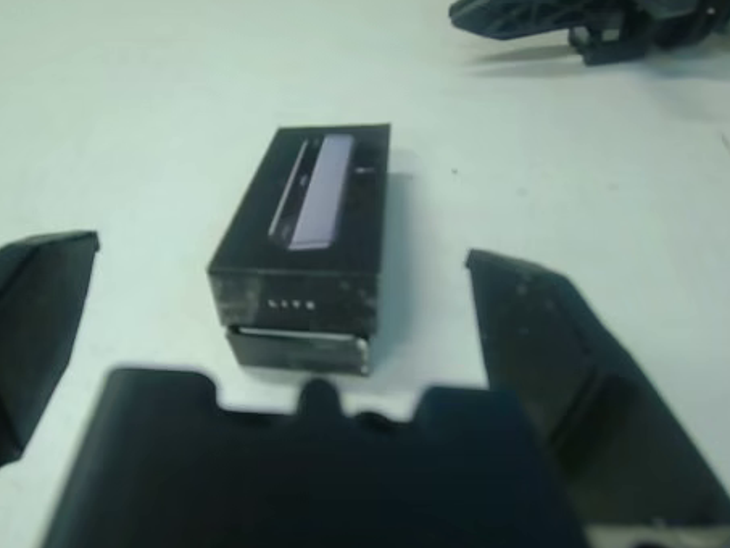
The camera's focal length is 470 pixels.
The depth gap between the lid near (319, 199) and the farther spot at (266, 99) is 0.12m.
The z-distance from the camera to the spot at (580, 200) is 0.23m.
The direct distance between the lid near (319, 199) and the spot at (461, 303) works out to 0.07m.
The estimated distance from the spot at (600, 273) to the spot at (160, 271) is 0.18m.
